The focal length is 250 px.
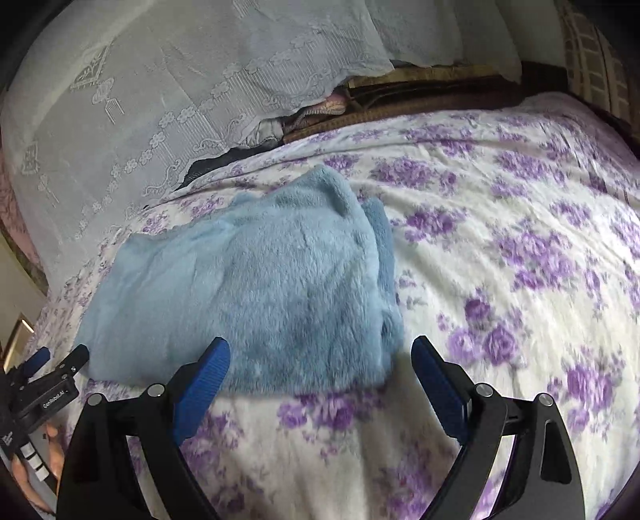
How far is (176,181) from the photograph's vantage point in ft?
1.892

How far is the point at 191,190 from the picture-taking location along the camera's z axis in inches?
17.43

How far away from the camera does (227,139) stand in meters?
0.526

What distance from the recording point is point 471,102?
1.395 ft

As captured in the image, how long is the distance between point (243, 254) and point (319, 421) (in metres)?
0.127

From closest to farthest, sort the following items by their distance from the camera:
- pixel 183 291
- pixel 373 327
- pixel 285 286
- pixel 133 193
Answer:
pixel 373 327 → pixel 285 286 → pixel 183 291 → pixel 133 193

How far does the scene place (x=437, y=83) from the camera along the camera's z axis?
0.421m

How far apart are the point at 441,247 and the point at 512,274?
57mm

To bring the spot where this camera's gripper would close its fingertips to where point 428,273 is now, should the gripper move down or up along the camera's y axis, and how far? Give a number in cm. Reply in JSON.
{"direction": "up", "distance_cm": 3.5}

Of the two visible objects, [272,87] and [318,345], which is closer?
[318,345]

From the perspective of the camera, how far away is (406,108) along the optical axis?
46.1cm

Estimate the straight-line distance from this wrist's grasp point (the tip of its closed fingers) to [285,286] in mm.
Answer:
38

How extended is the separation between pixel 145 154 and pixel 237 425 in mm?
725

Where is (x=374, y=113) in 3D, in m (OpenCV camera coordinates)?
(0.120, -0.365, 0.475)

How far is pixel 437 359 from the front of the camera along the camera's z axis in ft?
0.293

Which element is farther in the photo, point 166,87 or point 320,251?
point 166,87

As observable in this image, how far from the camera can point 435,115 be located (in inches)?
11.84

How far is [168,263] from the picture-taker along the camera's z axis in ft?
0.675

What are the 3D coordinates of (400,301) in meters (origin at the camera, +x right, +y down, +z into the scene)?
(0.048, 0.018, 0.146)

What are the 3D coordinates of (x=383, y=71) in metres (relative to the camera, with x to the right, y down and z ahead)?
(0.132, -0.429, 0.386)

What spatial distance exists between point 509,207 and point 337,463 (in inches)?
8.75

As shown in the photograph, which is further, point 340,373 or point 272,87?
point 272,87

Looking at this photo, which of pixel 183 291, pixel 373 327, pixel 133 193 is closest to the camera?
pixel 373 327

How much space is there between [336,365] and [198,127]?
2.151 ft

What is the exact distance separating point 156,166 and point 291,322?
691 millimetres

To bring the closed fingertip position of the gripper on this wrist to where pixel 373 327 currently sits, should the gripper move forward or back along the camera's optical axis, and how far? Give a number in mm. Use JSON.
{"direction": "back", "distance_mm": 25}

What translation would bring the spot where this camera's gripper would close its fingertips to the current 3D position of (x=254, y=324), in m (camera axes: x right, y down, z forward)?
(-0.039, -0.007, 0.003)
